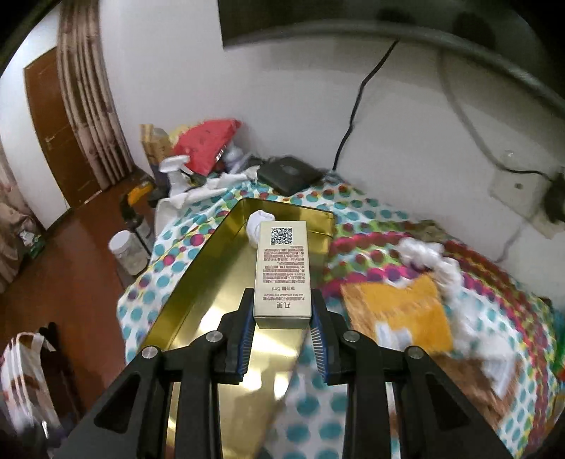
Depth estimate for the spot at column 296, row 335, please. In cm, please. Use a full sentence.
The spot at column 296, row 335 sits 23.7 centimetres from the camera.
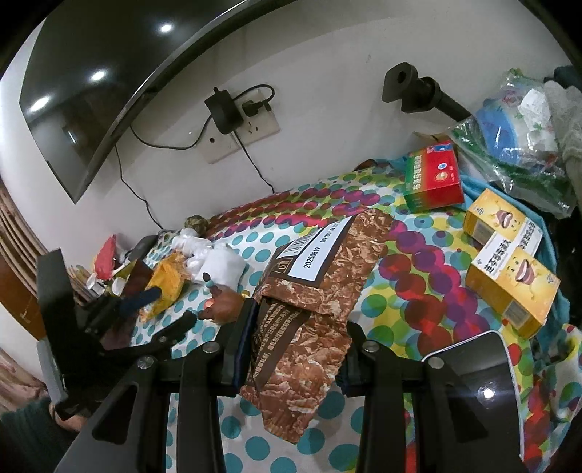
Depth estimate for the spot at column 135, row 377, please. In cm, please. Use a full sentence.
The spot at column 135, row 377 sits 5.2 centimetres from the camera.
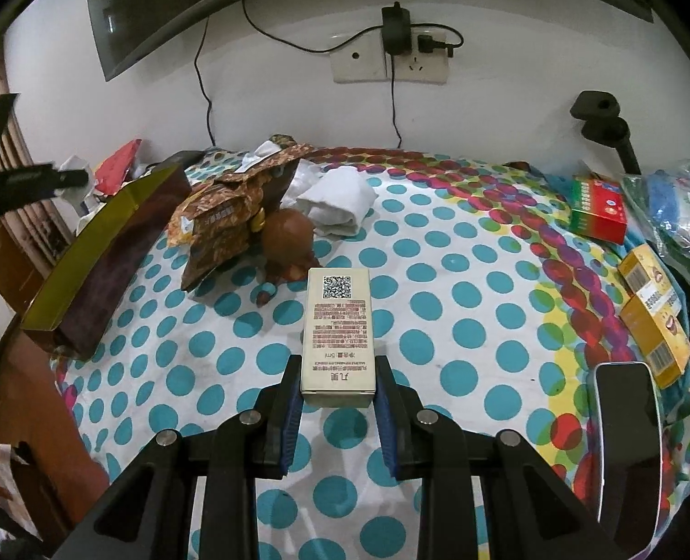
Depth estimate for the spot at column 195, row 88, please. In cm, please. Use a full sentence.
The spot at column 195, row 88 sits 42.7 centimetres from the camera.
